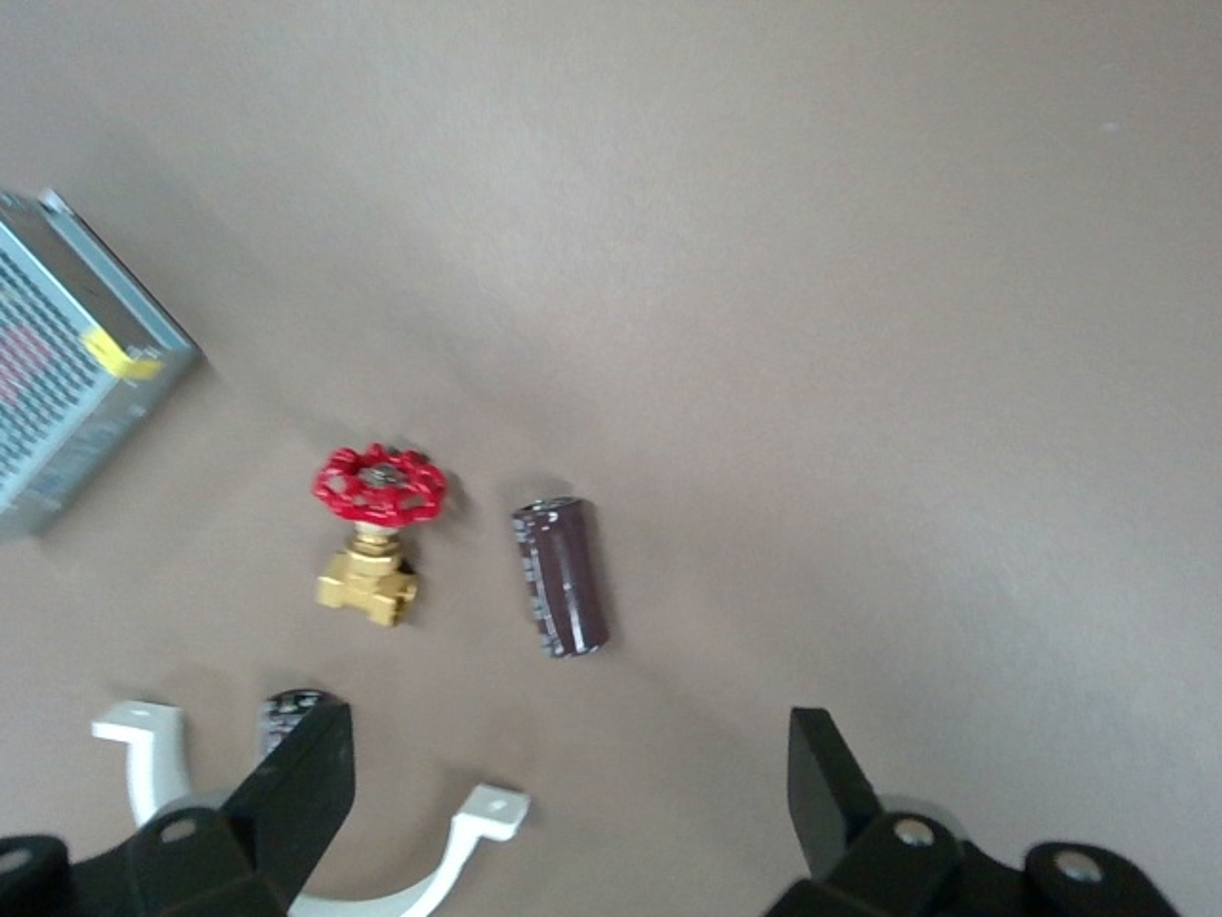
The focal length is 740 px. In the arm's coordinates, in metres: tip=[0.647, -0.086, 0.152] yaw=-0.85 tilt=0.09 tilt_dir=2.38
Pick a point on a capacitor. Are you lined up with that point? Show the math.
Capacitor: at (562, 577)
Going straight down, the gripper lands at: (628, 575)
Error right in the picture ≈ -0.025 m
Error up in the picture ≈ 0.003 m
Picture right, in the arm's axes = (cos(yaw), sin(yaw)) = (cos(-0.85), sin(-0.85)) = (0.660, -0.751)
Picture up, in the arm's axes = (-sin(yaw), cos(yaw)) = (0.751, 0.660)
Move = error right × picture right + error up × picture up = -0.025 × (0.660, -0.751) + 0.003 × (0.751, 0.660) = (-0.014, 0.021) m
Goal = tip + move = (0.647, -0.086) + (-0.014, 0.021) = (0.633, -0.065) m
Distance to move = √((-0.014)² + 0.021²) = 0.025 m
Lined up (within 0.02 m)? 0.025 ≥ 0.02, so no
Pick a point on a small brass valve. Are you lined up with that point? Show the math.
Small brass valve: at (377, 537)
Going straight down, the gripper lands at: (628, 575)
Error right in the picture ≈ -0.102 m
Error up in the picture ≈ 0.020 m
Picture right, in the arm's axes = (cos(yaw), sin(yaw)) = (cos(-0.85), sin(-0.85)) = (0.660, -0.751)
Picture up, in the arm's axes = (-sin(yaw), cos(yaw)) = (0.751, 0.660)
Move = error right × picture right + error up × picture up = -0.102 × (0.660, -0.751) + 0.020 × (0.751, 0.660) = (-0.052, 0.090) m
Goal = tip + move = (0.647, -0.086) + (-0.052, 0.090) = (0.595, 0.004) m
Distance to move = √((-0.052)² + 0.090²) = 0.104 m
Lined up (within 0.02 m)? 0.104 ≥ 0.02, so no
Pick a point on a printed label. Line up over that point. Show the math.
Printed label: at (20, 363)
Going straight down, the gripper lands at: (628, 575)
Error right in the picture ≈ -0.248 m
Error up in the picture ≈ 0.095 m
Picture right, in the arm's axes = (cos(yaw), sin(yaw)) = (cos(-0.85), sin(-0.85)) = (0.660, -0.751)
Picture up, in the arm's axes = (-sin(yaw), cos(yaw)) = (0.751, 0.660)
Move = error right × picture right + error up × picture up = -0.248 × (0.660, -0.751) + 0.095 × (0.751, 0.660) = (-0.092, 0.249) m
Goal = tip + move = (0.647, -0.086) + (-0.092, 0.249) = (0.555, 0.163) m
Distance to move = √((-0.092)² + 0.249²) = 0.265 m
Lined up before moving (within 0.02 m)? 0.265 ≥ 0.02, so no
